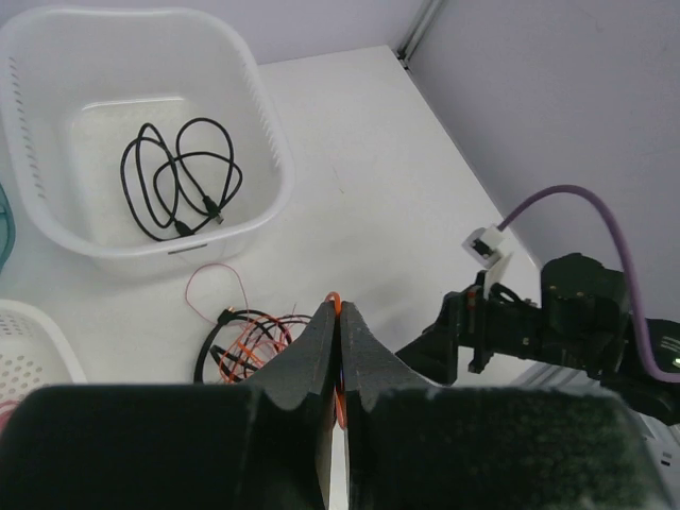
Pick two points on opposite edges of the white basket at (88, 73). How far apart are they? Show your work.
Actual span ≈ 29.4 cm
Edge pixels: (13, 160), (269, 101)
Apparent span = √((269 − 13)² + (160 − 101)²) = 263 px
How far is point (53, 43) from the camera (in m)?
0.513
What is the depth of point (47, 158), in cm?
49.2
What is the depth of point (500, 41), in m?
0.762
